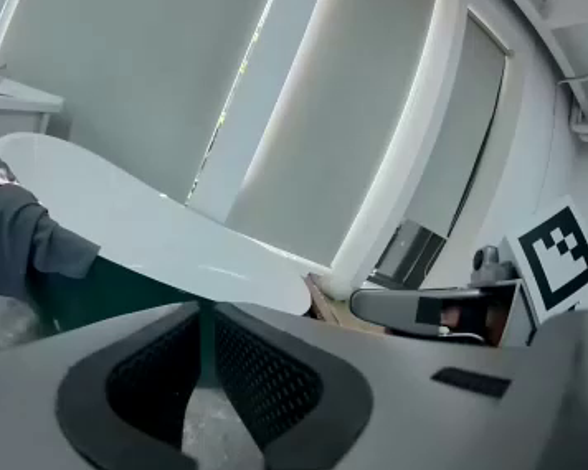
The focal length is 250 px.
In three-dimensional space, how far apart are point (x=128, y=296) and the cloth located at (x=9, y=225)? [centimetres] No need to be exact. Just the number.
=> 33
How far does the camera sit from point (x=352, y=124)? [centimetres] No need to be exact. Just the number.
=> 136
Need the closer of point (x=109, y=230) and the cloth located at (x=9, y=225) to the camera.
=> cloth located at (x=9, y=225)
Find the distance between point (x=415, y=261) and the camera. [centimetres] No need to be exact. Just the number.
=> 188
